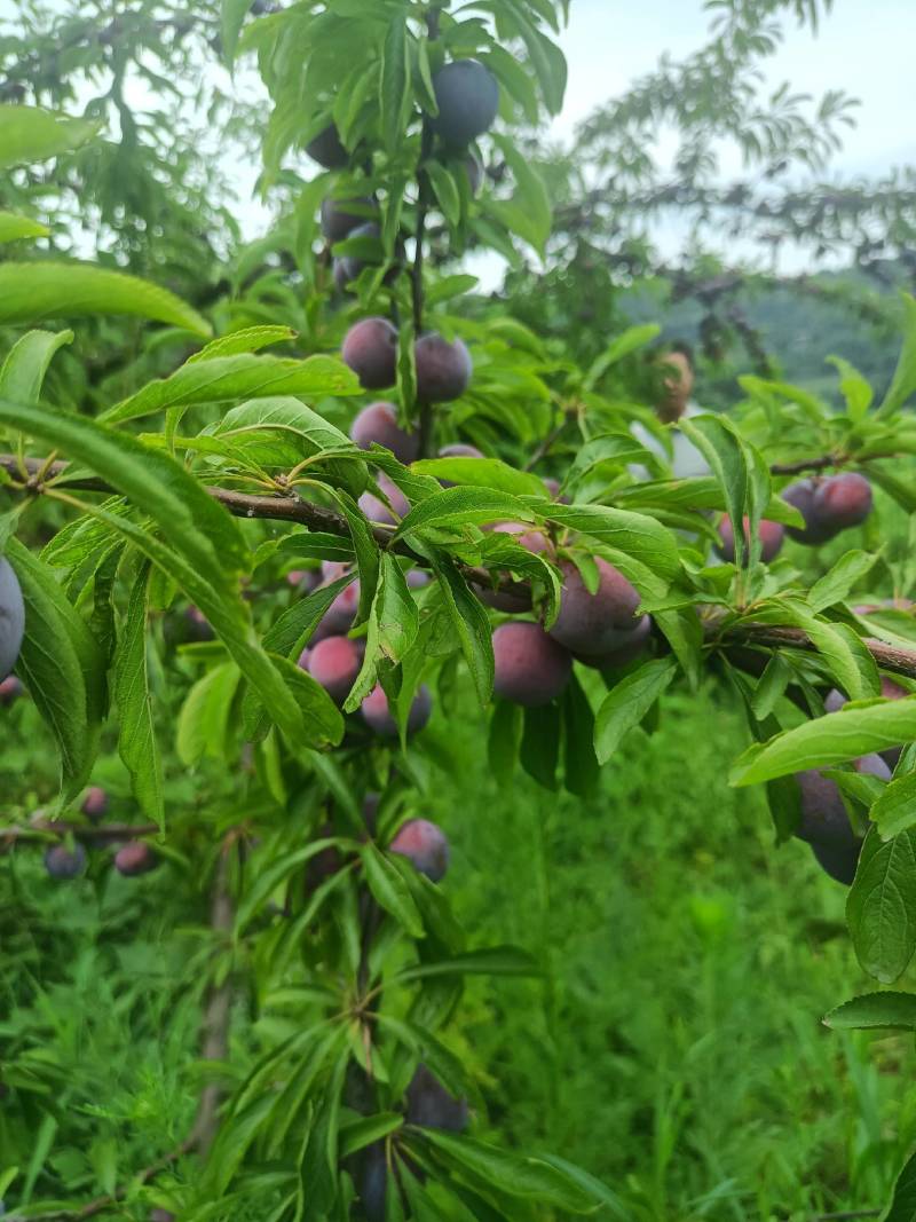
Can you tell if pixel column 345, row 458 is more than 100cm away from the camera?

No.

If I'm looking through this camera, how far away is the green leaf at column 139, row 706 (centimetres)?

51.7cm.

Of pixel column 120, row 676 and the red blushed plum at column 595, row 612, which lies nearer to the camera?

Pixel column 120, row 676.

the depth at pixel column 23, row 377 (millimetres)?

490mm.

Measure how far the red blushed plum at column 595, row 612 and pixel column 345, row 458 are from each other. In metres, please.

0.166m.

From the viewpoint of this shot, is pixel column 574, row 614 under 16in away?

No.

